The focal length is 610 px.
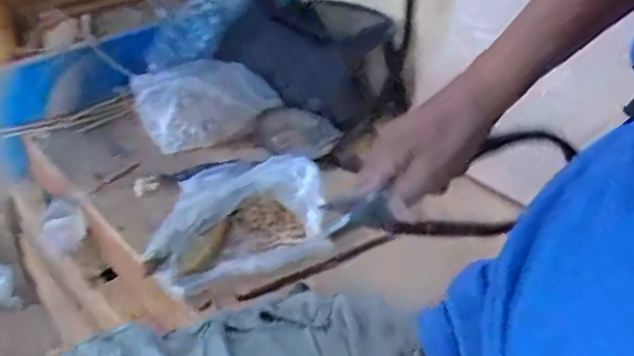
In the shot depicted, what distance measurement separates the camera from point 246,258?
56.6 cm

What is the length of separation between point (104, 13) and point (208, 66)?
1.080 feet

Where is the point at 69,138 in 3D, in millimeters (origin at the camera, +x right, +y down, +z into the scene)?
(-297, -48, 706)

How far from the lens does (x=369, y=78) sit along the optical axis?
80.3cm

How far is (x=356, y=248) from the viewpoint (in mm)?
597

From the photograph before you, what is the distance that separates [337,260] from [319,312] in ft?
0.609

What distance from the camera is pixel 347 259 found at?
582mm

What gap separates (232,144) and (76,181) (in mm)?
184

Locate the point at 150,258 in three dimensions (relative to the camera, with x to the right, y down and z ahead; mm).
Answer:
(-153, 74, 548)

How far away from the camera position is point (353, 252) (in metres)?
0.593

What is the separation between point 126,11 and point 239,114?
1.365 feet

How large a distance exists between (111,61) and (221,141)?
18.1 centimetres

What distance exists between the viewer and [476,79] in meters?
0.468

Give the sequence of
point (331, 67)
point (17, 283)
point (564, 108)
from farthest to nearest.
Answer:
point (17, 283) > point (331, 67) > point (564, 108)

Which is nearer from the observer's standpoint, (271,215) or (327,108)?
(271,215)

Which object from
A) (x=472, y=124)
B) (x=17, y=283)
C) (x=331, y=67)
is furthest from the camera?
(x=17, y=283)

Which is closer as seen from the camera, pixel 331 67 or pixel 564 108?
pixel 564 108

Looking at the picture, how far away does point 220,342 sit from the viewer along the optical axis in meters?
0.382

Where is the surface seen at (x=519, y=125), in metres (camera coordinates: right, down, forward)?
(0.170, -0.045, 0.549)

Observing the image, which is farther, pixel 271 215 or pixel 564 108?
pixel 271 215

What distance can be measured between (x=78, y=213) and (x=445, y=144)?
39.2 centimetres

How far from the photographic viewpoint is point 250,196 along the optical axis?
0.617 m

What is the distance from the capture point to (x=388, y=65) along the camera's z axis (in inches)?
31.77
